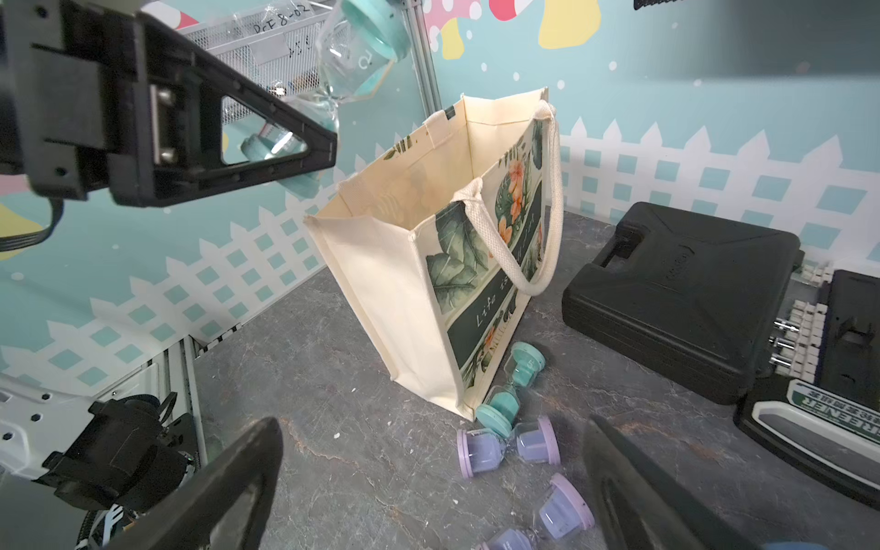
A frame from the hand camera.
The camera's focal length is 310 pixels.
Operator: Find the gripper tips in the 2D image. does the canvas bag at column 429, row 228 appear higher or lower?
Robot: higher
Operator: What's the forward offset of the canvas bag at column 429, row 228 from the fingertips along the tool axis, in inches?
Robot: 6.4 in
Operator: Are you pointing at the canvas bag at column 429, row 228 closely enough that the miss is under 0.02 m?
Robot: yes
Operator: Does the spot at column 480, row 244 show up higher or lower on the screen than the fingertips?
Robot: higher
